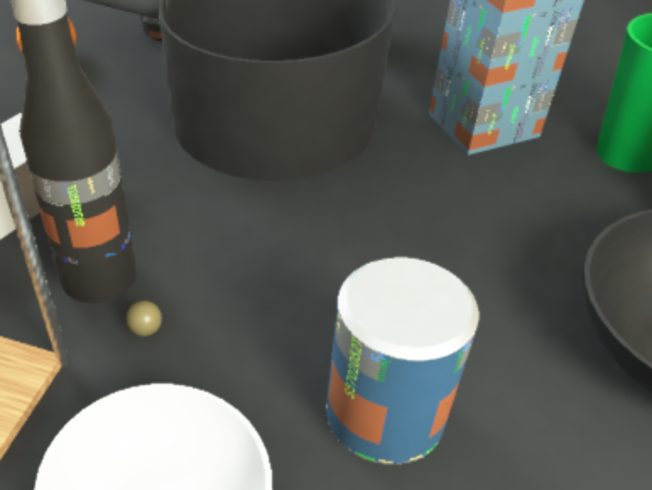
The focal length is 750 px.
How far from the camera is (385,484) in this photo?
17.83 inches

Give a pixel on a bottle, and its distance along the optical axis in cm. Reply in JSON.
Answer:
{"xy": [70, 149], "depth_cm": 44.9}

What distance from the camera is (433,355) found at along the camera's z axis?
39.1 centimetres

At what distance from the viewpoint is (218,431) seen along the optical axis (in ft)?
1.460

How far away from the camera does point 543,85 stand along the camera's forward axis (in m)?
0.682

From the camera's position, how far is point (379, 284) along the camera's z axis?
0.421 m

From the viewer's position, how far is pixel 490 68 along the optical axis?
25.30 inches

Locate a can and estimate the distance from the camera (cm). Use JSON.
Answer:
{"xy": [397, 357], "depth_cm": 39.0}
